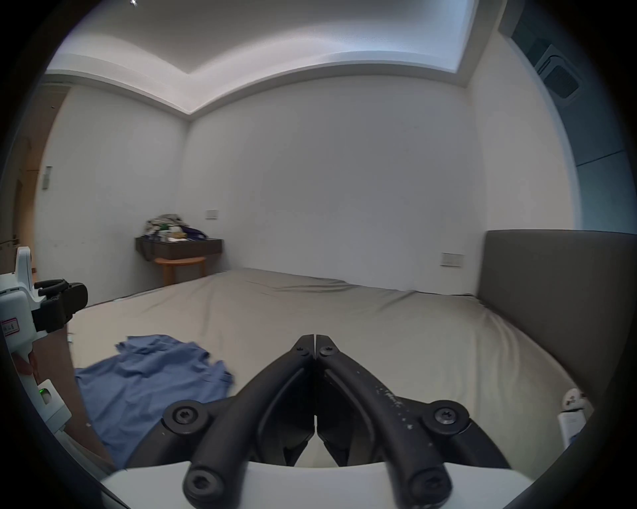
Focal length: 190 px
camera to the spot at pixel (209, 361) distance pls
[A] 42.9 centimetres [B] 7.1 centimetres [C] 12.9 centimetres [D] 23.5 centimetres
[A] 42.9 centimetres
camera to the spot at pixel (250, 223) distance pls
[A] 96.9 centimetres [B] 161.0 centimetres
[B] 161.0 centimetres
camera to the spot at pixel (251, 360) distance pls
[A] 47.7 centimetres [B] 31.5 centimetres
[A] 47.7 centimetres
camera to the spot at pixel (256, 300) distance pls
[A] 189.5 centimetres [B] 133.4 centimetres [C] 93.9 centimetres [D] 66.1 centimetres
[C] 93.9 centimetres
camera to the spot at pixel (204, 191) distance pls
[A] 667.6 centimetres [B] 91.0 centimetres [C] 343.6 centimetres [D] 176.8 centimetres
[D] 176.8 centimetres
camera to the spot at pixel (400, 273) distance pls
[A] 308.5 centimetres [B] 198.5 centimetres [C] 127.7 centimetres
[C] 127.7 centimetres
